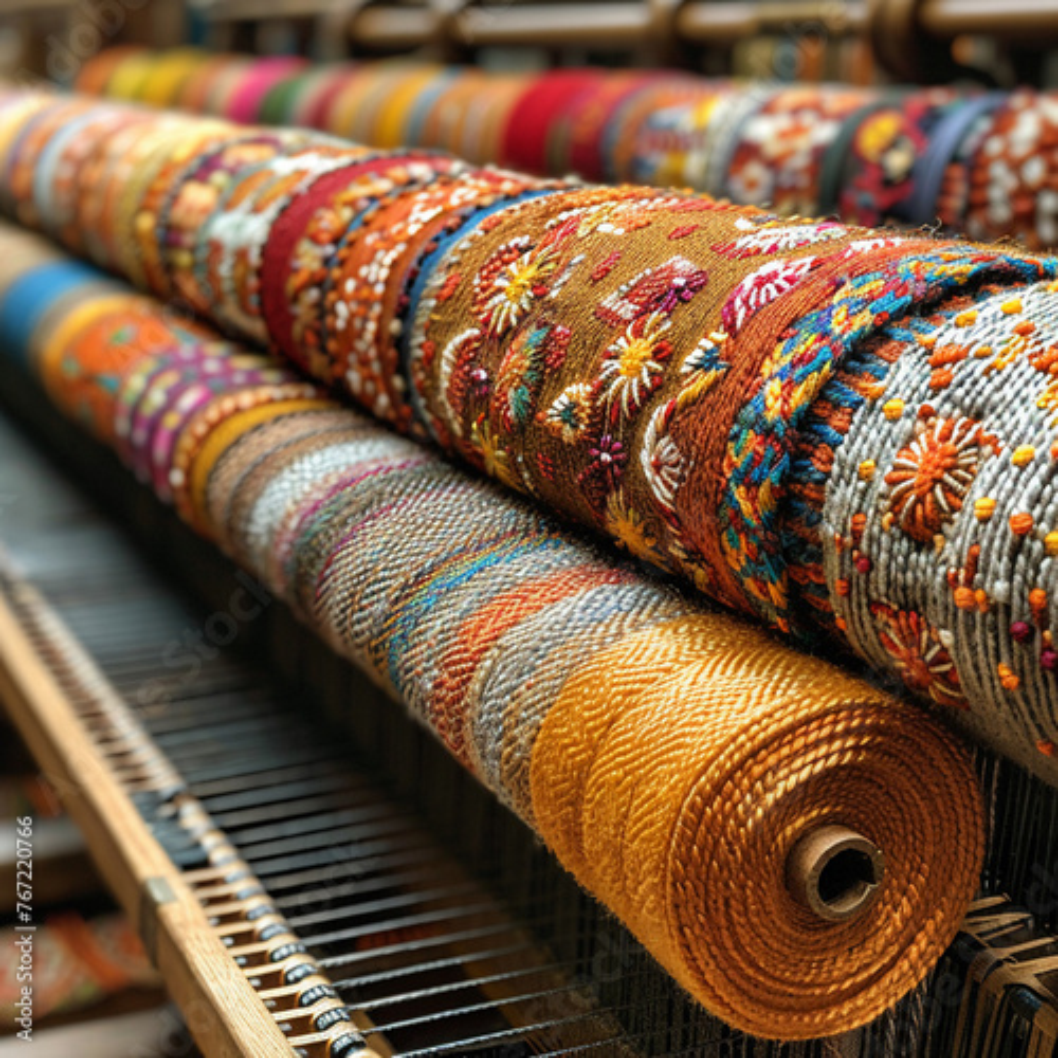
the wooden dowel or the spot at (x=424, y=546) farther away - The spot at (x=424, y=546).
the spot at (x=1008, y=409) or the spot at (x=358, y=527) farther away - The spot at (x=358, y=527).
the orange yarn roll at (x=735, y=813) or the spot at (x=538, y=436) farther away - The spot at (x=538, y=436).
direct distance the spot at (x=1008, y=409)–the orange yarn roll at (x=735, y=813) - 7 inches.
the spot at (x=358, y=527) to the wooden dowel at (x=834, y=872) dist - 14 inches.
line length the spot at (x=538, y=436) to the spot at (x=424, y=546) - 4 inches.
